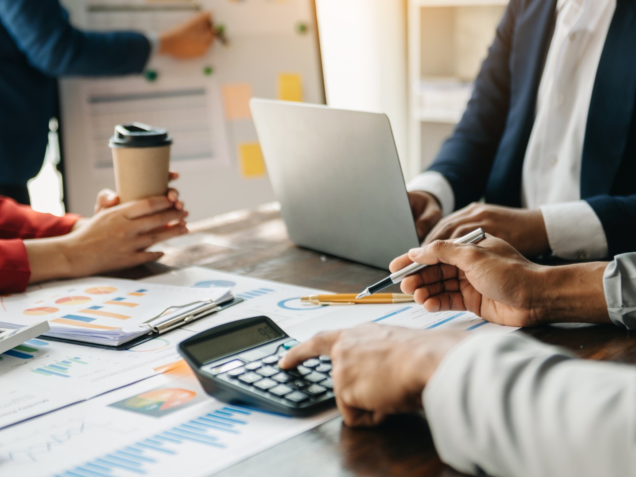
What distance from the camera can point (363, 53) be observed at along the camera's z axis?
2977 mm

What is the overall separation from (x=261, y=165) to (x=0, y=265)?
1.95 metres

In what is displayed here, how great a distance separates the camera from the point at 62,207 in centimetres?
268

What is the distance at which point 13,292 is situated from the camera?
1031mm

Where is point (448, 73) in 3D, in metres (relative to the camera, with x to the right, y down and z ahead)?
(0.53, -0.67, 2.90)

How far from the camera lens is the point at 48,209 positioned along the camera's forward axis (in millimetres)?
3059

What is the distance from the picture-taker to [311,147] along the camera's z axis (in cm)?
114

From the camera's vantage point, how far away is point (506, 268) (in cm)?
83

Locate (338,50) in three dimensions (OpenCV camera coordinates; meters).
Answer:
(0.09, -0.81, 3.04)

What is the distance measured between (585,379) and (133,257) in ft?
2.72

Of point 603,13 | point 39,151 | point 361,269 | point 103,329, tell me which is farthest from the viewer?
point 39,151

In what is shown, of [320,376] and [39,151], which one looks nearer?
[320,376]

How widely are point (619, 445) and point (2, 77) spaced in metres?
2.17

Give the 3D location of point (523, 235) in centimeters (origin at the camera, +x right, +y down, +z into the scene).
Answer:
(32, 0, 112)

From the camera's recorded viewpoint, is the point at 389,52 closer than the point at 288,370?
No

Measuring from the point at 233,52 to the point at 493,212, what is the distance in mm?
1922

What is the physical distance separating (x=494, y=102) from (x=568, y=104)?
0.22 m

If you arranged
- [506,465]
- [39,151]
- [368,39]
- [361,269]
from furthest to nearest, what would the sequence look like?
[368,39], [39,151], [361,269], [506,465]

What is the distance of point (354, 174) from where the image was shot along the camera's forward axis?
1074 millimetres

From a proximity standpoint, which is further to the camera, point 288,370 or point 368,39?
point 368,39

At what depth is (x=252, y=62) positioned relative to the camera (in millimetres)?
2836

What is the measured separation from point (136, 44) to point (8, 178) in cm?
64

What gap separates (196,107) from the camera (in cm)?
275
